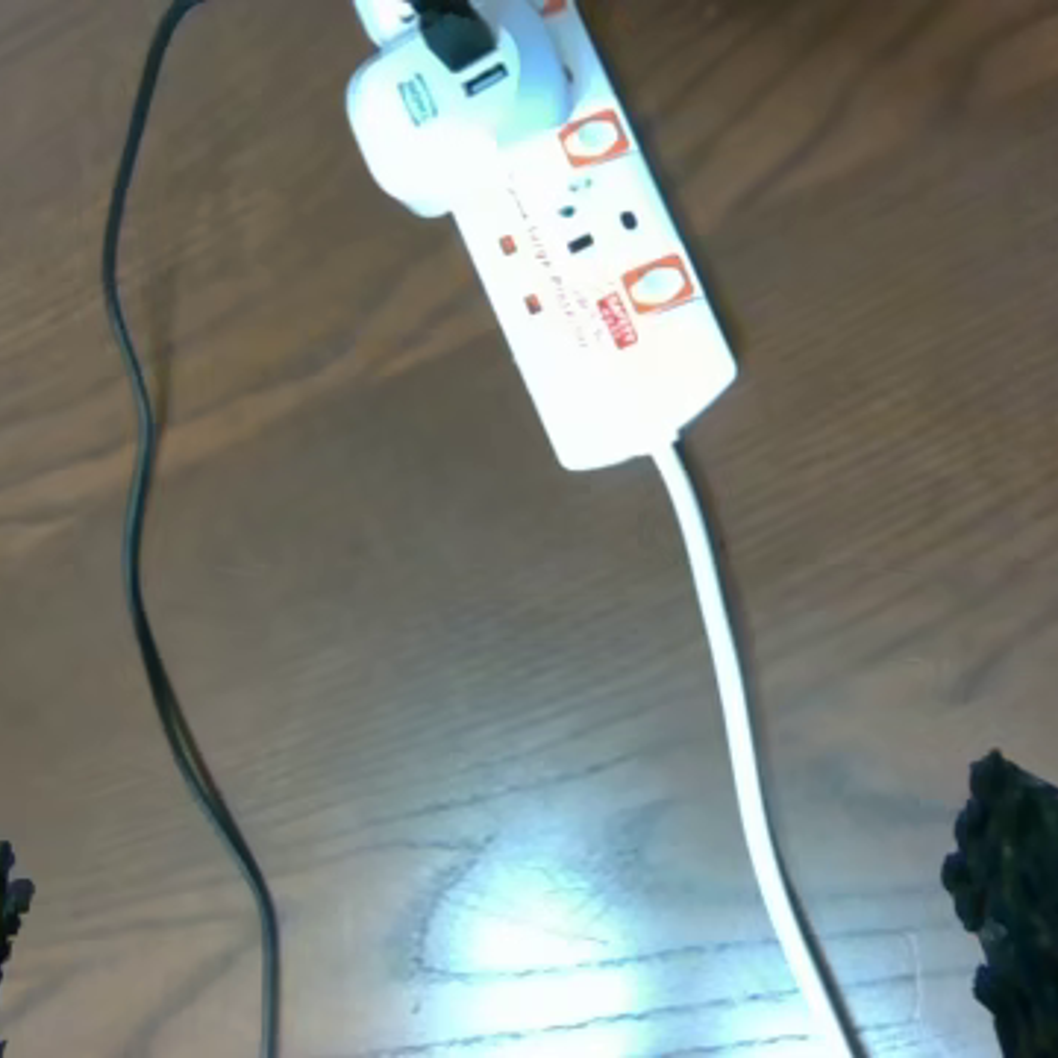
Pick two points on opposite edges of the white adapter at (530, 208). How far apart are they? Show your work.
True size ≈ 13.4 cm
Opposite edges: (463, 67), (648, 454)
Size in the image = √((648 - 463)² + (454 - 67)²) = 429 px
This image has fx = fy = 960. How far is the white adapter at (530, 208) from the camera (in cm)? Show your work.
Depth = focal length × true size / size in the image = 960 × 13.4 / 429 = 30.0 cm
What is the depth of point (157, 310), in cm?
39.0
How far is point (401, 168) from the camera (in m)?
0.30
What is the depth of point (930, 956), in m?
0.32
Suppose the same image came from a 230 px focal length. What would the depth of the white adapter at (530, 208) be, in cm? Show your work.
Depth = focal length × true size / size in the image = 230 × 13.4 / 429 = 7.2 cm
